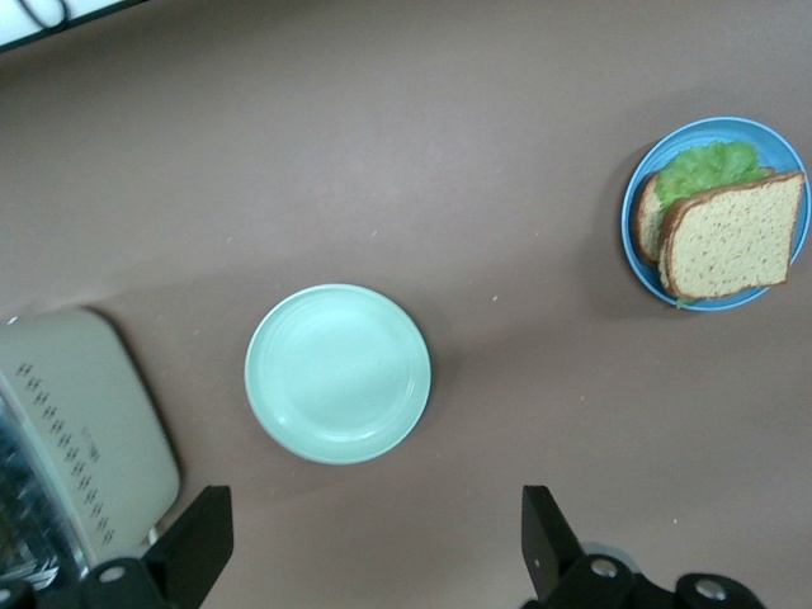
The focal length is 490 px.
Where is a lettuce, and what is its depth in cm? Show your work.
Pixel: (700, 168)
Edge pixels: (655, 186), (756, 152)
Apparent size = sqrt((756 - 655)^2 + (186 - 152)^2) = 107 px
Actual size: about 10.1 cm
Depth = focal length * actual size / apparent size = 490 * 10.1 / 107 = 46.3 cm
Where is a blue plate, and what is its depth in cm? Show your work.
Pixel: (336, 362)
Edge pixels: (273, 309), (402, 438)
Apparent size = sqrt((402 - 273)^2 + (438 - 309)^2) = 182 px
Actual size: about 19.9 cm
Depth = focal length * actual size / apparent size = 490 * 19.9 / 182 = 53.6 cm
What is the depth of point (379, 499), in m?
0.577
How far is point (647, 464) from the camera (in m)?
0.574
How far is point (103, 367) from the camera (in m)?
0.486
